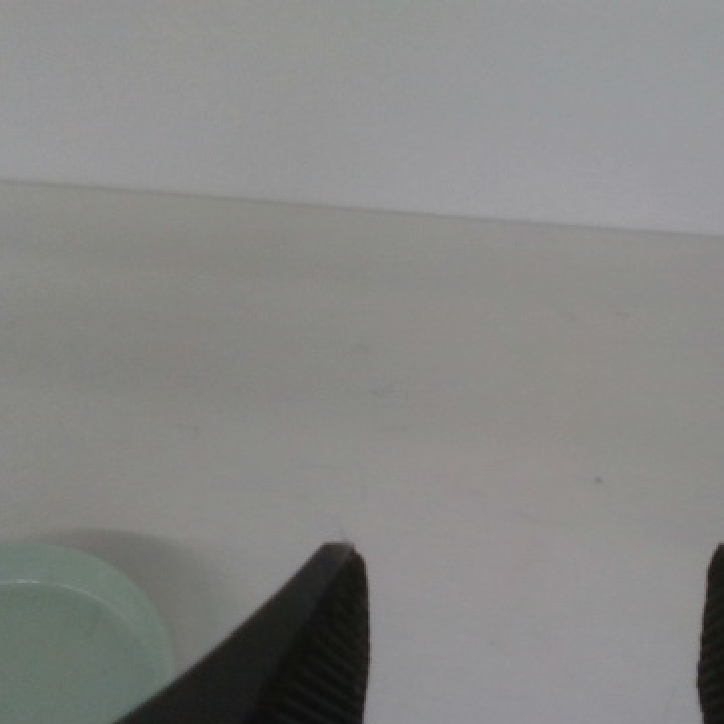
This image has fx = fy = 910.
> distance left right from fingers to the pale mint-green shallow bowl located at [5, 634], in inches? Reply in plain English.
The lateral move that lines the hand up with the pale mint-green shallow bowl located at [5, 634] is 9.2 in left.
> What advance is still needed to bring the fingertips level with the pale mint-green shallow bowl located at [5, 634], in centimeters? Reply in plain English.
The remaining forward travel before the fingers are even with the pale mint-green shallow bowl located at [5, 634] is 25.3 cm.
